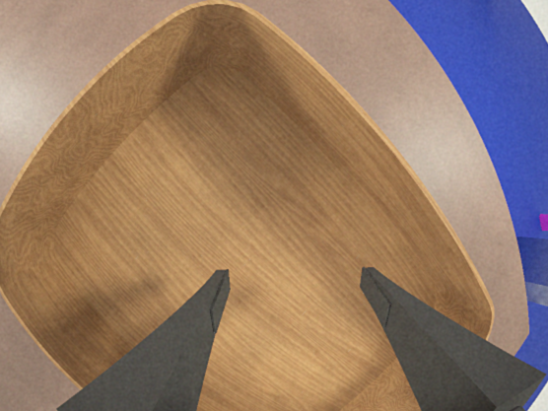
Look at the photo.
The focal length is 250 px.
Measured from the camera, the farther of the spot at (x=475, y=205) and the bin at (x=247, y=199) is the spot at (x=475, y=205).
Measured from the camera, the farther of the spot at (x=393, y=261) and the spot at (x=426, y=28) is the spot at (x=426, y=28).
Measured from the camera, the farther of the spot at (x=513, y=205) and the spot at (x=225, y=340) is the spot at (x=513, y=205).
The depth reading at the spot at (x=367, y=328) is 0.178 m.
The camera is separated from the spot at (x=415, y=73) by 0.191 m.
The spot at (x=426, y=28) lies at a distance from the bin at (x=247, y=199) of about 1.611 m.
